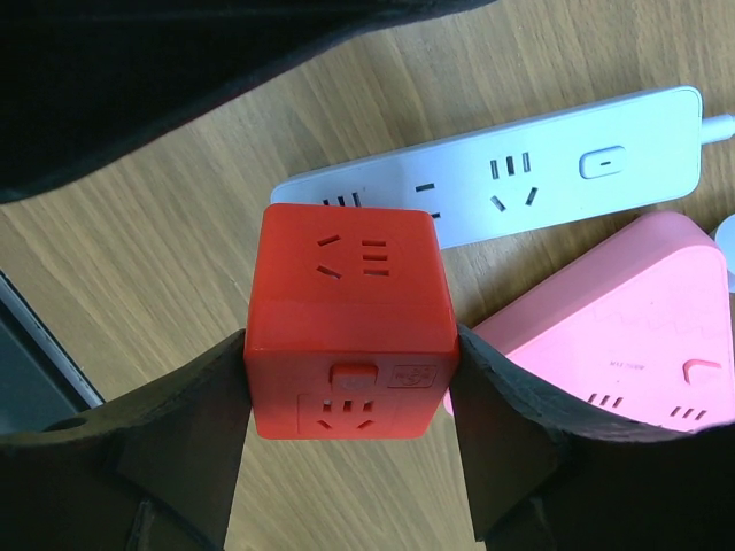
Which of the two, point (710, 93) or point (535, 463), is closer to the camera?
point (535, 463)

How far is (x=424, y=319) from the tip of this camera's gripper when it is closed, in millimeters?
31

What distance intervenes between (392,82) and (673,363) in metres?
0.175

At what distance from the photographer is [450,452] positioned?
275mm

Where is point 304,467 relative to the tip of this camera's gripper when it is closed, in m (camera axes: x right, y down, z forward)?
(-0.036, 0.100, 0.135)

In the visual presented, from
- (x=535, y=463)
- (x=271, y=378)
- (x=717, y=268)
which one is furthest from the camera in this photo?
(x=717, y=268)

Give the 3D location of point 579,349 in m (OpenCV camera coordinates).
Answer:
(0.092, 0.031, 0.199)

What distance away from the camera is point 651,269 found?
0.174m

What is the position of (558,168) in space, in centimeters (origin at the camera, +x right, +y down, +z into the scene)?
(7.5, -4.4, 18.0)

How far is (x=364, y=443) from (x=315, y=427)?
0.136 m

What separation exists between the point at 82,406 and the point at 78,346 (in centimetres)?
4.6

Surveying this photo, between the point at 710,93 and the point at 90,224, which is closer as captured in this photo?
the point at 710,93

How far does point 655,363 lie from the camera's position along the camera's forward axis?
7.87 inches

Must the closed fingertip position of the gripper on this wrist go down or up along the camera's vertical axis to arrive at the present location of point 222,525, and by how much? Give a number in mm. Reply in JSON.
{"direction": "down", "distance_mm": 41}

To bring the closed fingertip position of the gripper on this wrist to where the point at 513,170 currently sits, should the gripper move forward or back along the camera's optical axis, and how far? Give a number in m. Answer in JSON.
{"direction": "forward", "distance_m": 0.033}

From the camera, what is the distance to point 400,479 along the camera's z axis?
28.5 cm

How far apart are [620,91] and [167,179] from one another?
8.24 inches

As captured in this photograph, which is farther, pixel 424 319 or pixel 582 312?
pixel 582 312

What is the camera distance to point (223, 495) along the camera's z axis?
111 millimetres

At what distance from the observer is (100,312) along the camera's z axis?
0.810 feet

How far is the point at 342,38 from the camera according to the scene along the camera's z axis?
61 millimetres

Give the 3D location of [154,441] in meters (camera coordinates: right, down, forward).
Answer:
(-0.036, 0.027, 0.076)

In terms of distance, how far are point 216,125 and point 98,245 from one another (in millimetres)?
91

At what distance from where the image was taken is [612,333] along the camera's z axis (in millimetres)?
193

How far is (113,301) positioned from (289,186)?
0.129m

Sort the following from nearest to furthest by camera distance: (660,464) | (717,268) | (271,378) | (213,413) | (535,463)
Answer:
(660,464) → (535,463) → (213,413) → (271,378) → (717,268)

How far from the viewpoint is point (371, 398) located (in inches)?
5.37
